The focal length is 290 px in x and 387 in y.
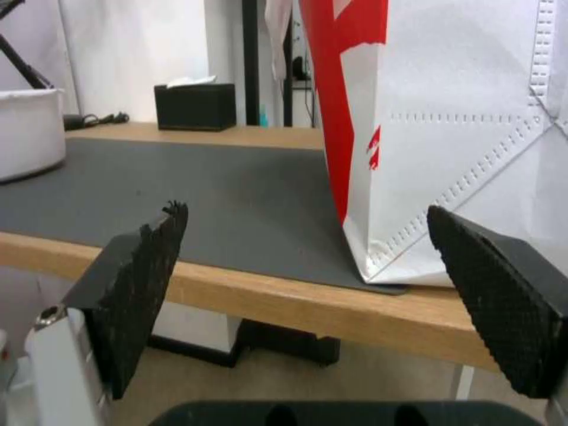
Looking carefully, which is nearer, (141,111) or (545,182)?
(545,182)

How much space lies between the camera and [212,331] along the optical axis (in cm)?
119.9

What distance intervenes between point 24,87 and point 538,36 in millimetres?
1408

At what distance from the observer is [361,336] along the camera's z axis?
0.245m

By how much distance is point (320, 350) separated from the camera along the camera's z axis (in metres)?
1.197

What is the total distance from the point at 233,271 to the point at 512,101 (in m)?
0.244

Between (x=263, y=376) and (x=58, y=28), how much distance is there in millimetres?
1197

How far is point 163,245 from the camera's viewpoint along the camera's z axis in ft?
0.345

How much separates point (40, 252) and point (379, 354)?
1216 mm

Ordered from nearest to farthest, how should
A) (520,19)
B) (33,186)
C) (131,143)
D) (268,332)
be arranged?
1. (520,19)
2. (33,186)
3. (131,143)
4. (268,332)

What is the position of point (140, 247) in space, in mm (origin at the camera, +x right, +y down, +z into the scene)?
(-45, 8, 90)

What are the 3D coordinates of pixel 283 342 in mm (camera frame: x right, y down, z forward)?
(-3, 418, 1244)

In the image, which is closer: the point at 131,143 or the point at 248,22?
the point at 131,143

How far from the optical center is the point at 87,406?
56mm

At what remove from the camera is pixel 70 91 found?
1.006 m

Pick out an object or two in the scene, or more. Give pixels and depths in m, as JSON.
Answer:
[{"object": "bag", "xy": [455, 131], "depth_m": 0.210}]

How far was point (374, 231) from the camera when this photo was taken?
0.240 m

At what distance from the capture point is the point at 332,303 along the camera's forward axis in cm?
24.4
